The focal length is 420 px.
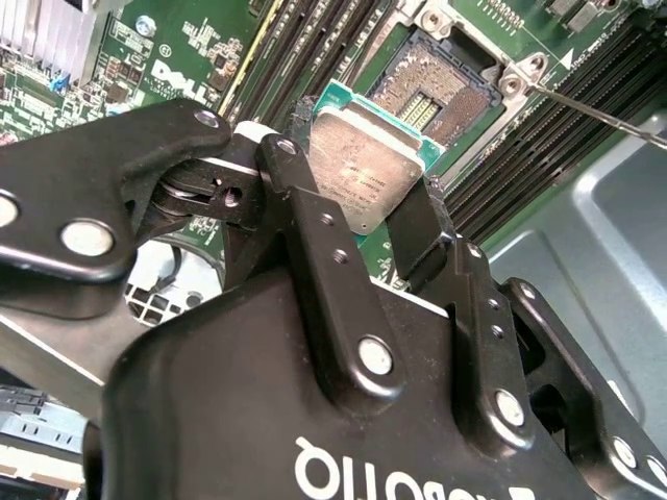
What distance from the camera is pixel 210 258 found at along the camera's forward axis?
0.243m

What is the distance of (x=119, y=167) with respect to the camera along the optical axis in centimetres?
7.5

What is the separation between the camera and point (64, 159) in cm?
6.9

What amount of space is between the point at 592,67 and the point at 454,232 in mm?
109

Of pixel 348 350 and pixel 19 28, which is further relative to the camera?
pixel 19 28

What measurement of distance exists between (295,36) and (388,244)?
0.407ft

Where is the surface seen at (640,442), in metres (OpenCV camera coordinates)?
(0.072, 0.045, 0.095)

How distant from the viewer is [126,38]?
0.177 meters

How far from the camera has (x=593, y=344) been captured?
0.169 metres

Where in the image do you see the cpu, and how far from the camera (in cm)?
(364, 173), 14.7 cm

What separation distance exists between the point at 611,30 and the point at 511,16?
43 mm

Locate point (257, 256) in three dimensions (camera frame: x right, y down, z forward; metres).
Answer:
(-0.018, 0.002, 0.100)

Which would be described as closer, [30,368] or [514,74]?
[30,368]

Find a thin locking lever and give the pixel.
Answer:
[598,113]

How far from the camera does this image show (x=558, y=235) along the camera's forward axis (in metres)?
0.208

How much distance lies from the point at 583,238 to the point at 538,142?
5.1 cm

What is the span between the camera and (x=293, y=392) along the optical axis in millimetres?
63

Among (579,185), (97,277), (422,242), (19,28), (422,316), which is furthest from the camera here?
(579,185)

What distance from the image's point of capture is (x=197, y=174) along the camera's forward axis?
102mm
